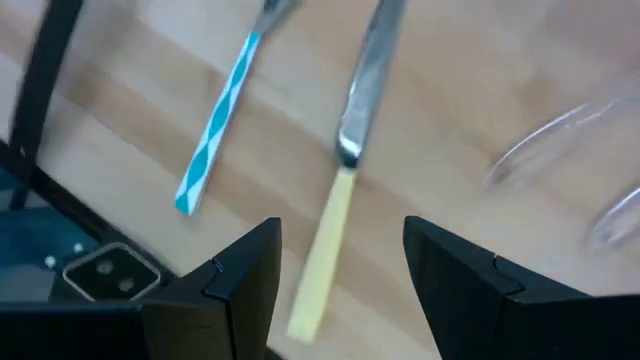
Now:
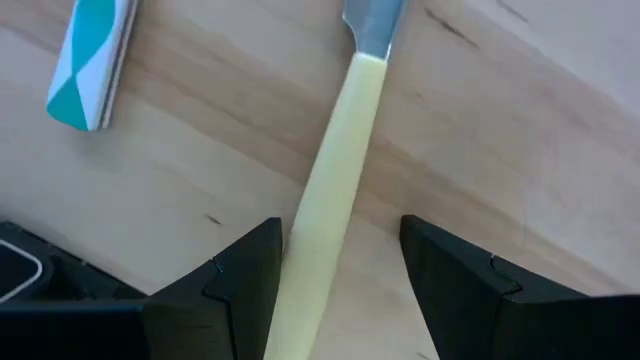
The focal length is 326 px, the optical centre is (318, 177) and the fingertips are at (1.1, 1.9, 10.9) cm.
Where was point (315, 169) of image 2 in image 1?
[315, 242]
